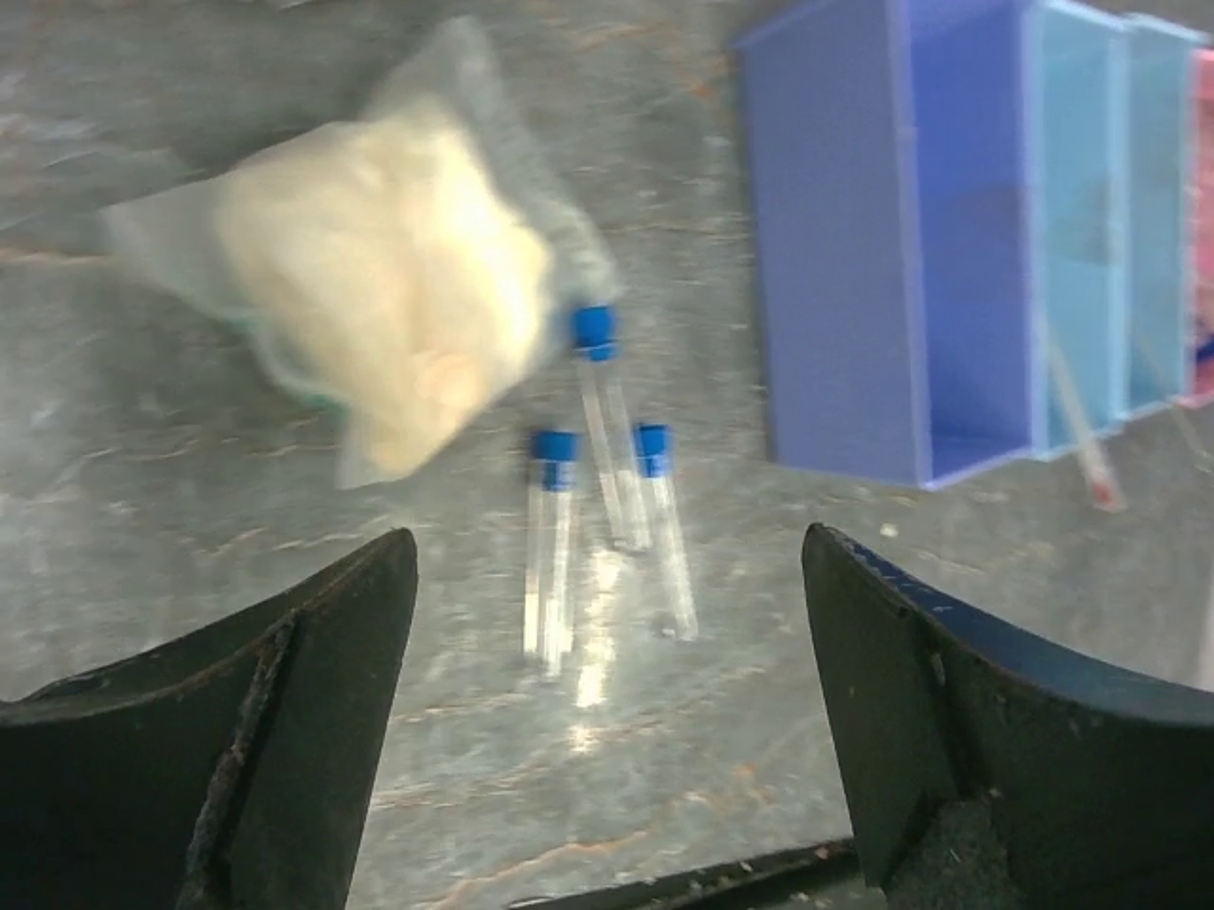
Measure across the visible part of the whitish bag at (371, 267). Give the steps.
Physical size ~ 8.2 cm
Edge pixels: (298, 138), (462, 427)
Size in pixels = sqrt((462 - 298)**2 + (427 - 138)**2) = 332 px
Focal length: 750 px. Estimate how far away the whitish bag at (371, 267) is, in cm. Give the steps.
Distance = focal length * physical size / size in pixels = 750 * 8.2 / 332 = 18.5 cm
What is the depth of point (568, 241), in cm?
24.3
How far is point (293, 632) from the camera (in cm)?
9.5
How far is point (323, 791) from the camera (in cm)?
10.2
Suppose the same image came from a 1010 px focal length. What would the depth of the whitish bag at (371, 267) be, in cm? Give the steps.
Distance = focal length * physical size / size in pixels = 1010 * 8.2 / 332 = 24.9 cm
